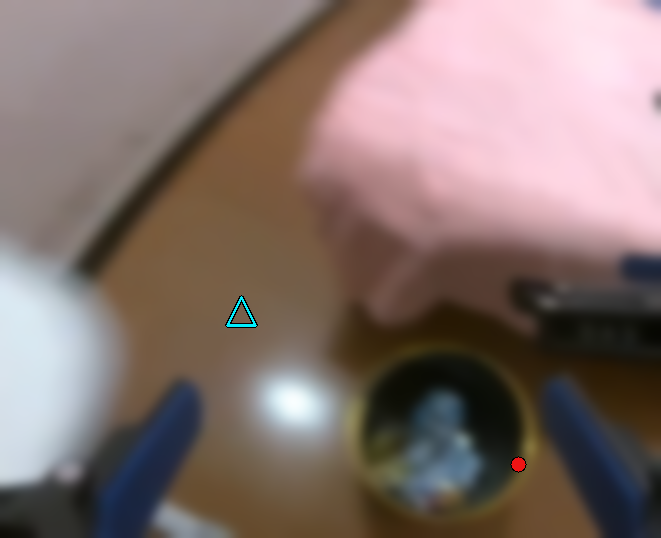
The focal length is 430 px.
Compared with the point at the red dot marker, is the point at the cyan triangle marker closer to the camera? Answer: No
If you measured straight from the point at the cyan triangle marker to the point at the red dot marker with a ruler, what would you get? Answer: 584 mm
